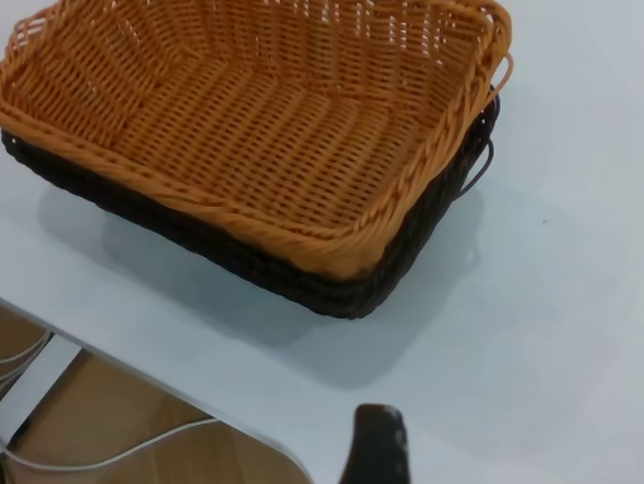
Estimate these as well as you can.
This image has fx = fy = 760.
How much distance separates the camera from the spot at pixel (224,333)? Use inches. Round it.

The depth is 21 in.

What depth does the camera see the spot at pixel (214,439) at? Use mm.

Looks like 1438 mm.

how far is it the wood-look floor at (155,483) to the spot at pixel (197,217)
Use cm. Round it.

My estimate is 108 cm.

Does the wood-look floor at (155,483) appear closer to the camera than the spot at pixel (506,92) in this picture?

nope

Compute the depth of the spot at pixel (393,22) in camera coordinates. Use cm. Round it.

It's 52 cm away.

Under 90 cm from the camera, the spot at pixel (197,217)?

yep

